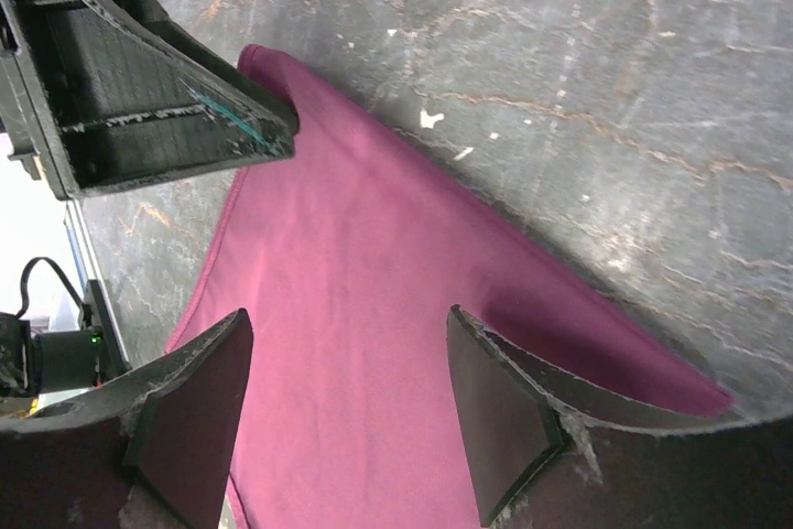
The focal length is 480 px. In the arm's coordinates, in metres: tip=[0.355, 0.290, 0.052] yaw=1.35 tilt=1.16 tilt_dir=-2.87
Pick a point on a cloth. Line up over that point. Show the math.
Cloth: at (360, 245)
Spot straight below the gripper: (435, 315)
Error right in the image ≈ -0.041 m
Error up in the image ≈ 0.030 m
Image right, in the arm's axes = (cos(yaw), sin(yaw)) = (cos(1.35), sin(1.35)) = (0.219, 0.976)
Image up, in the arm's axes = (-sin(yaw), cos(yaw)) = (-0.976, 0.219)
Move = error right · image right + error up · image up = -0.041 · (0.219, 0.976) + 0.030 · (-0.976, 0.219) = (-0.038, -0.033) m
Goal = tip + move = (0.355, 0.290) + (-0.038, -0.033) = (0.317, 0.257) m
Distance to move = √((-0.038)² + (-0.033)²) = 0.050 m
Lined up before the move (within 0.02 m)? 0.050 ≥ 0.02, so no
